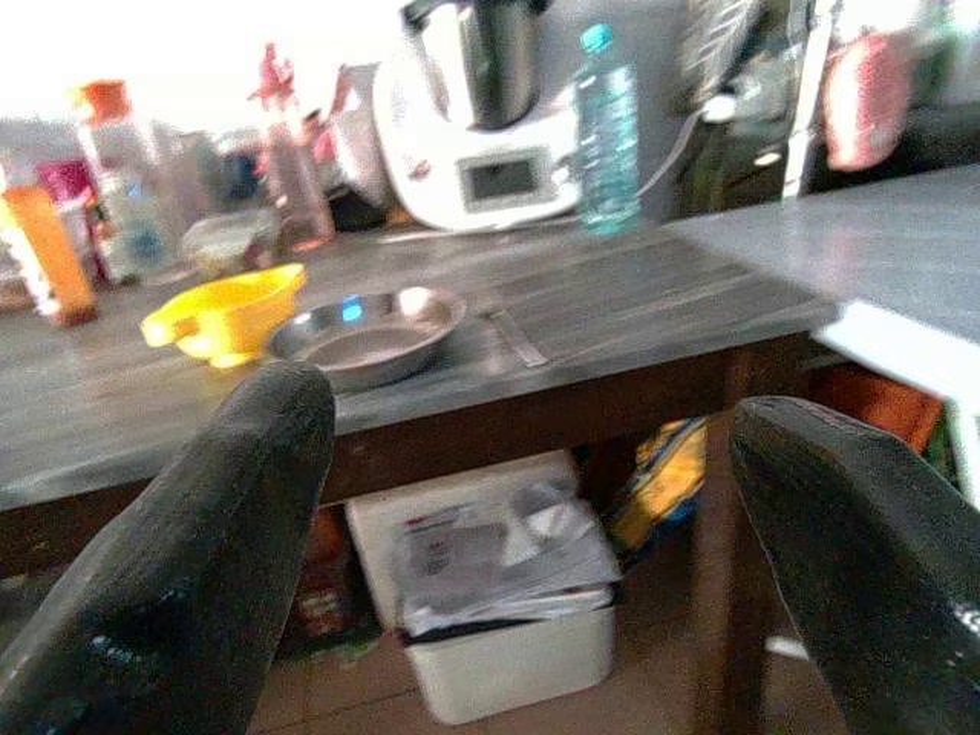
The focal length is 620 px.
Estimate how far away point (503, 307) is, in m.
0.566
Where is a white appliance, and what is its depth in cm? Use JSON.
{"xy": [464, 179], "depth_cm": 80.2}
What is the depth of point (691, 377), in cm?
49.3
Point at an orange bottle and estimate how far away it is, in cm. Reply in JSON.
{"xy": [32, 213], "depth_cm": 64.4}
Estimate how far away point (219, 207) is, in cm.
94.4
